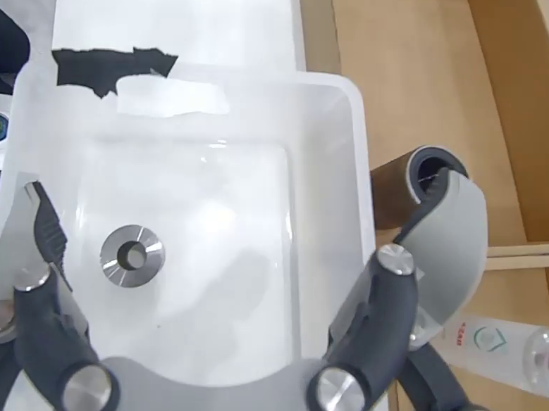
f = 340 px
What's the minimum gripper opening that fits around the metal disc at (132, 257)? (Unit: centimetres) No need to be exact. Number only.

4

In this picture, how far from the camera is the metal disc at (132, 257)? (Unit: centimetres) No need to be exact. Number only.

21

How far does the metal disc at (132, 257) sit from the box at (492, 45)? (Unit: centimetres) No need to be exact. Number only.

40

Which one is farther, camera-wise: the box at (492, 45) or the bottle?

box

